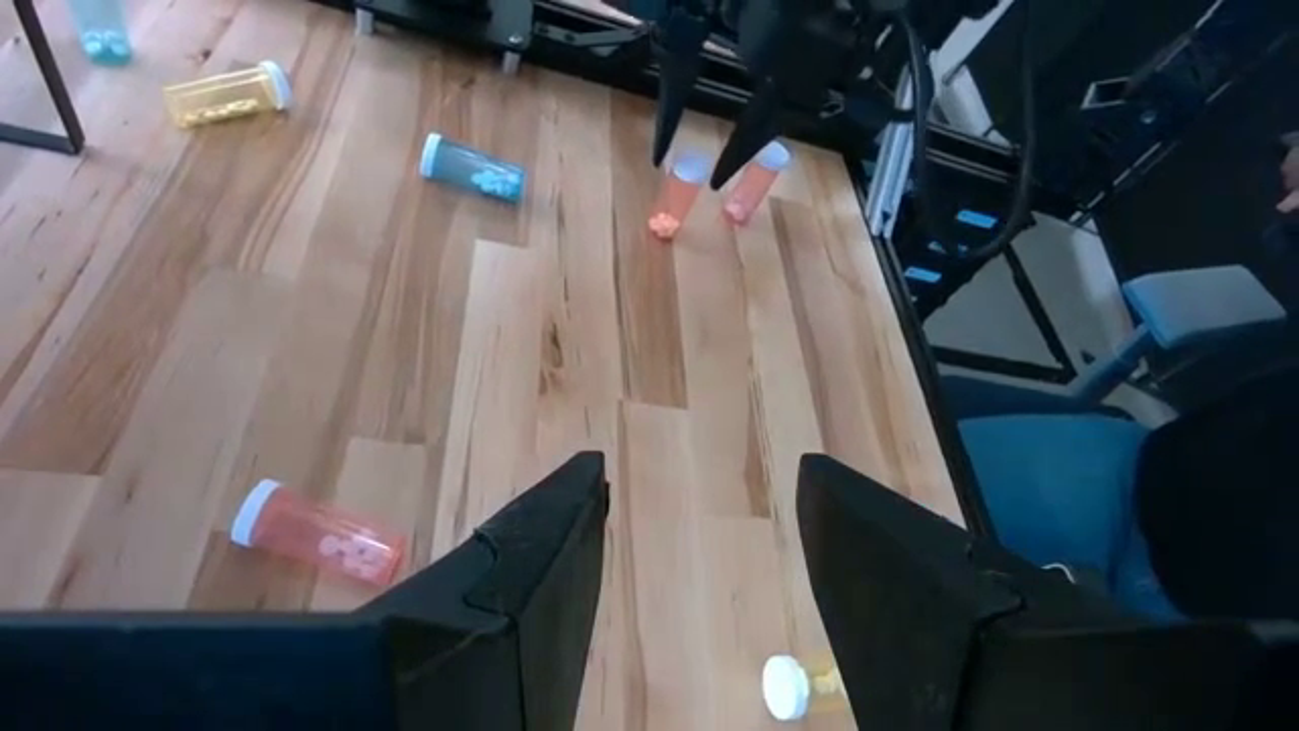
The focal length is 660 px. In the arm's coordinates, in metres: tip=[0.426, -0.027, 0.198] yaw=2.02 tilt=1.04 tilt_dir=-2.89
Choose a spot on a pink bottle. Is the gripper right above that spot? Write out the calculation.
Pink bottle: pixel (291, 526)
Spot straight below the gripper: (513, 716)
Error right in the image ≈ -0.102 m
Error up in the image ≈ 0.061 m
Image right, in the arm's axes = (cos(yaw), sin(yaw)) = (cos(2.02), sin(2.02)) = (-0.434, 0.901)
Image up, in the arm's axes = (-sin(yaw), cos(yaw)) = (-0.901, -0.434)
Move = error right * image right + error up * image up = -0.102 * (-0.434, 0.901) + 0.061 * (-0.901, -0.434) = (-0.011, -0.118) m
Target = tip + move = (0.426, -0.027) + (-0.011, -0.118) = (0.415, -0.145) m
Length of the move = sqrt((-0.011)^2 + (-0.118)^2) = 0.119 m
Lined up (within 0.02 m)? 0.119 >= 0.02, so no
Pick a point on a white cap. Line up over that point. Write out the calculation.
White cap: pixel (240, 530)
Spot straight below the gripper: (513, 716)
Error right in the image ≈ -0.118 m
Error up in the image ≈ 0.055 m
Image right, in the arm's axes = (cos(yaw), sin(yaw)) = (cos(2.02), sin(2.02)) = (-0.434, 0.901)
Image up, in the arm's axes = (-sin(yaw), cos(yaw)) = (-0.901, -0.434)
Move = error right * image right + error up * image up = -0.118 * (-0.434, 0.901) + 0.055 * (-0.901, -0.434) = (0.002, -0.130) m
Target = tip + move = (0.426, -0.027) + (0.002, -0.130) = (0.428, -0.157) m
Length of the move = sqrt(0.002^2 + (-0.130)^2) = 0.130 m
Already lined up (within 0.02 m)? 0.130 >= 0.02, so no
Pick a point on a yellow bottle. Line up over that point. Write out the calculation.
Yellow bottle: pixel (224, 98)
Spot straight below the gripper: (513, 716)
Error right in the image ≈ -0.216 m
Error up in the image ≈ 0.307 m
Image right, in the arm's axes = (cos(yaw), sin(yaw)) = (cos(2.02), sin(2.02)) = (-0.434, 0.901)
Image up, in the arm's axes = (-sin(yaw), cos(yaw)) = (-0.901, -0.434)
Move = error right * image right + error up * image up = -0.216 * (-0.434, 0.901) + 0.307 * (-0.901, -0.434) = (-0.183, -0.328) m
Target = tip + move = (0.426, -0.027) + (-0.183, -0.328) = (0.243, -0.355) m
Length of the move = sqrt((-0.183)^2 + (-0.328)^2) = 0.376 m
Already lined up (within 0.02 m)? 0.376 >= 0.02, so no
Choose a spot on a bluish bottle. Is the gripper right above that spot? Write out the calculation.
Bluish bottle: pixel (453, 163)
Spot straight below the gripper: (513, 716)
Error right in the image ≈ -0.083 m
Error up in the image ≈ 0.302 m
Image right, in the arm's axes = (cos(yaw), sin(yaw)) = (cos(2.02), sin(2.02)) = (-0.434, 0.901)
Image up, in the arm's axes = (-sin(yaw), cos(yaw)) = (-0.901, -0.434)
Move = error right * image right + error up * image up = -0.083 * (-0.434, 0.901) + 0.302 * (-0.901, -0.434) = (-0.236, -0.206) m
Target = tip + move = (0.426, -0.027) + (-0.236, -0.206) = (0.190, -0.233) m
Length of the move = sqrt((-0.236)^2 + (-0.206)^2) = 0.313 m
Lined up (within 0.02 m)? 0.313 >= 0.02, so no
